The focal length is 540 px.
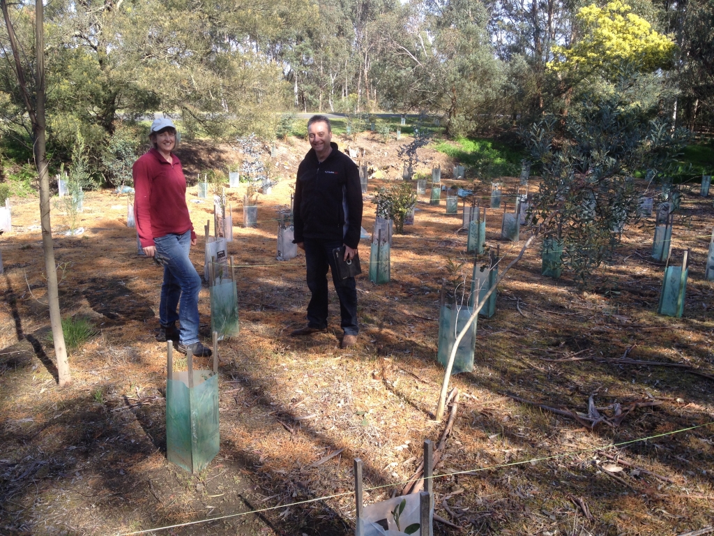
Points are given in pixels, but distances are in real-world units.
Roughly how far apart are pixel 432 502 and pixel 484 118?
2373 cm

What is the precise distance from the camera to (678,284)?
15.8 ft

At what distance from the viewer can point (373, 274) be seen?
19.4 ft

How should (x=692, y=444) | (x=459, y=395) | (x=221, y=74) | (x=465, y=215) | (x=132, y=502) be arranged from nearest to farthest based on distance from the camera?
(x=132, y=502) → (x=692, y=444) → (x=459, y=395) → (x=465, y=215) → (x=221, y=74)

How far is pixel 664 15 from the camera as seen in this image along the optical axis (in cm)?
2200

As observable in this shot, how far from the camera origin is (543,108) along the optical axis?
23.1 metres

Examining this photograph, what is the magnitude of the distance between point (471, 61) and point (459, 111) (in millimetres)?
2074

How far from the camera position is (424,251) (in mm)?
7672

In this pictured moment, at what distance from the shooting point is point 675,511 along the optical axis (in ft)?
7.77

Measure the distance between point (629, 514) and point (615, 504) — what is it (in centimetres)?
7

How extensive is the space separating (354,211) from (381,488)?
6.15 feet

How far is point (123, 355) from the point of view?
12.6 ft

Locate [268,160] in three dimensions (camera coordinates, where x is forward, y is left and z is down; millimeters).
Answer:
(17109, 2786, -3380)

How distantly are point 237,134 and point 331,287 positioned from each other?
11407 millimetres

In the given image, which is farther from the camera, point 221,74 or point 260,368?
point 221,74

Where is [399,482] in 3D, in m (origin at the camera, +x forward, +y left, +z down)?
(2.55, -0.20, 1.01)

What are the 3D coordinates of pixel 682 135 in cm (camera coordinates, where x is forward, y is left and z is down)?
(301, -180, -73)

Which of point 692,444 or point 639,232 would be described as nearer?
point 692,444

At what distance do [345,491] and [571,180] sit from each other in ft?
6.70

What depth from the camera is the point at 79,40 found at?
14492 mm

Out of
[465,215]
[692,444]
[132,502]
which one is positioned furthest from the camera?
[465,215]

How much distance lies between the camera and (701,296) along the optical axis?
216 inches

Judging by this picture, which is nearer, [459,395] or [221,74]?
[459,395]
